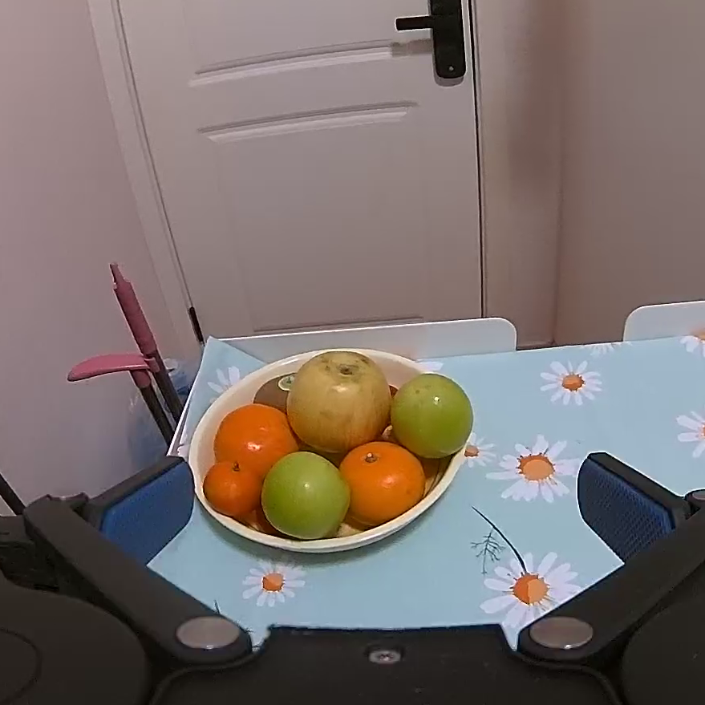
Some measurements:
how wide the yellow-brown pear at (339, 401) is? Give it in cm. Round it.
7 cm

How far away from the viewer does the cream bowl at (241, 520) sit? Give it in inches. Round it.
15 in

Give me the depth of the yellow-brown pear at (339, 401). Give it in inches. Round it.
15 in

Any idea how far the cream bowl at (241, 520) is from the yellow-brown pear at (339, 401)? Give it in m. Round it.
0.10 m

